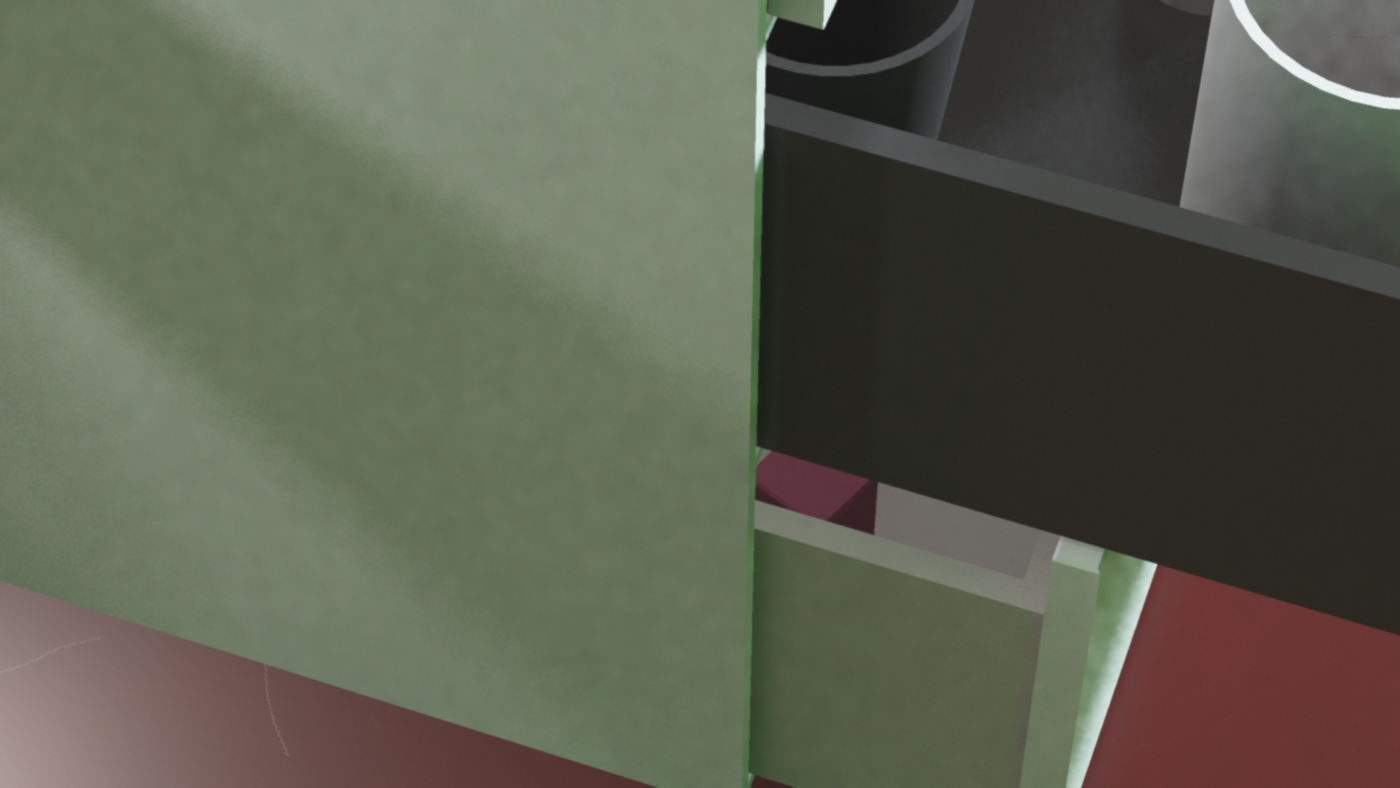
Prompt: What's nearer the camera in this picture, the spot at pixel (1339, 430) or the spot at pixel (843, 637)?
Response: The spot at pixel (1339, 430)

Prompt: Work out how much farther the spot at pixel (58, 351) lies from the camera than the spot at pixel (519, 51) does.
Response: ~0.165 m

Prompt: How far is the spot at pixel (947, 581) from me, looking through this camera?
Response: ~0.932 m

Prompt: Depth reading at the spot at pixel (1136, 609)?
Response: ~1.049 m

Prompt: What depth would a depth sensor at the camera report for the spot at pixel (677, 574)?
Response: ~0.952 m

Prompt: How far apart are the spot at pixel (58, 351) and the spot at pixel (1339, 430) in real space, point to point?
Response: ~0.336 m

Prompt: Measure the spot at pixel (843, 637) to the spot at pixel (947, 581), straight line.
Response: ~0.046 m

